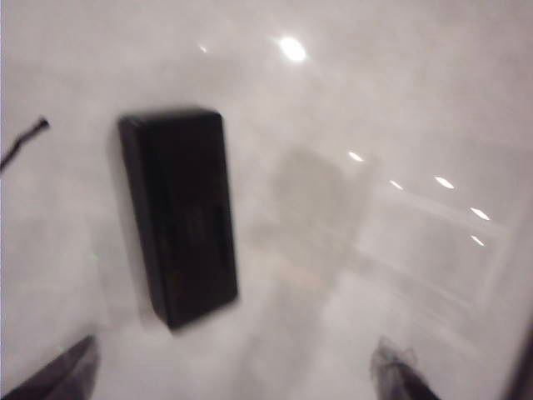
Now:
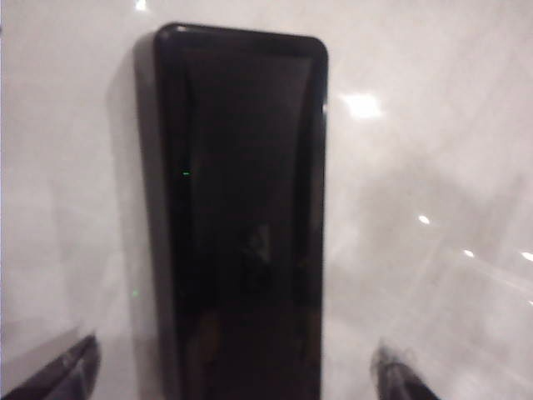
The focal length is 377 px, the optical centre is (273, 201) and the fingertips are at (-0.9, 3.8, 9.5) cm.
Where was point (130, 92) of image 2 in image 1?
[118, 150]
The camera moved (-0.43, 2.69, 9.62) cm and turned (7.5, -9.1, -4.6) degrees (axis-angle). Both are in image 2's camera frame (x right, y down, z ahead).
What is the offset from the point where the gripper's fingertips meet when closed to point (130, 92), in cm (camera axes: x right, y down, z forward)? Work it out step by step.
Match in image 1: (118, 150)
Lens distortion: small
Corrected for the turn = (118, 150) rotated by (-7.5, 9.1, 4.6) degrees = (188, 192)
Shift in y = 192 - 92 = 100 px
Pixels from centre = 192 - 201 = -9 px
Depth = (focal length × move down - pixels from centre × move ahead) / shift = (377 × 2.69 - (-9) × 9.62) / 100 = (1014.13 - (-86.58)) / 100 = 1100.71 / 100 = 11.0 cm
Right of the camera = (x - centre x) × depth / focal length = (130 - 273) × 11.0 / 377 = -4.2 cm
Down from the camera = (y - centre y) × depth / focal length = (92 - 201) × 11.0 / 377 = -3.2 cm
From the fingertips = (right, down, depth) - fingertips = (-4.2, -3.2, 11.0) - (-0.9, 3.8, 9.5) = (-3.3, -7.0, 1.5) cm
Between the fingers? no
